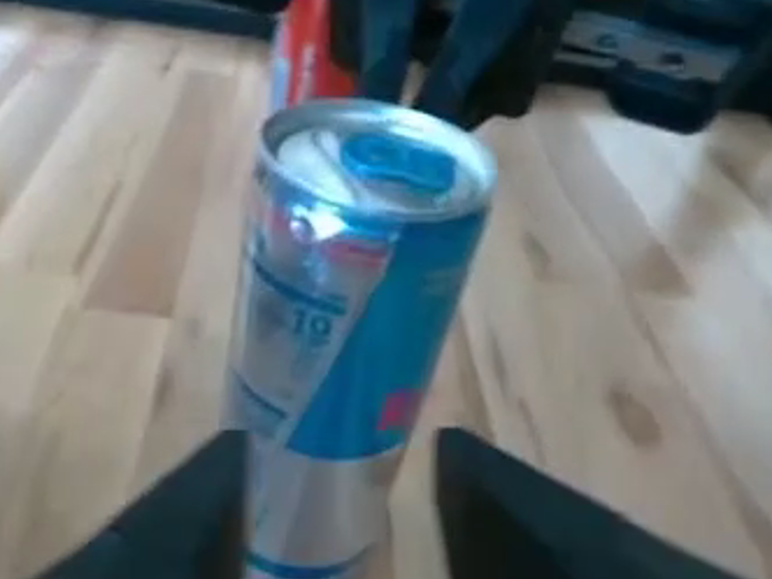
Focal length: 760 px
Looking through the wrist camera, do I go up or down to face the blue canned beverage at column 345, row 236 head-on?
up
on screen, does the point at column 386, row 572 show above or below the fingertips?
below
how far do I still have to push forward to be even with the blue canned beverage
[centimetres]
around 5.9cm
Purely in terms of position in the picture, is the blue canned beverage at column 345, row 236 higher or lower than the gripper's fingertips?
higher
